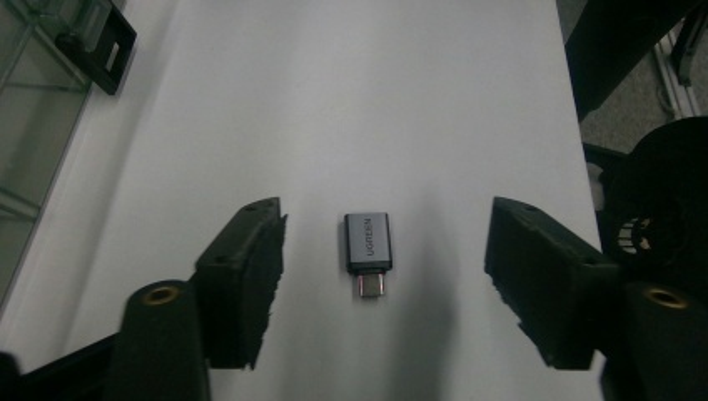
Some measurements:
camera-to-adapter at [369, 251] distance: 4 inches.
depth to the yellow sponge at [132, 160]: No yellow sponge visible.
